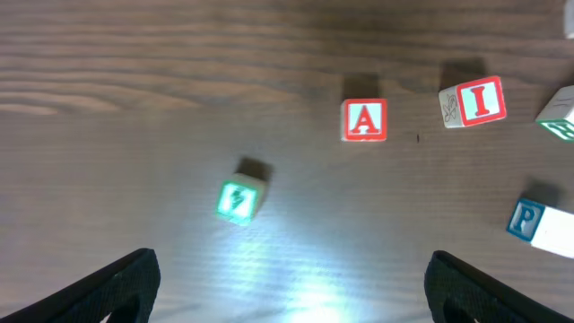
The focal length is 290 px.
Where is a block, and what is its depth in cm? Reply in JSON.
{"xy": [473, 106], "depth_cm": 20.1}
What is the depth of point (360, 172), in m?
0.243
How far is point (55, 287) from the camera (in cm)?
27.9
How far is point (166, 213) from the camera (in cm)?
26.2
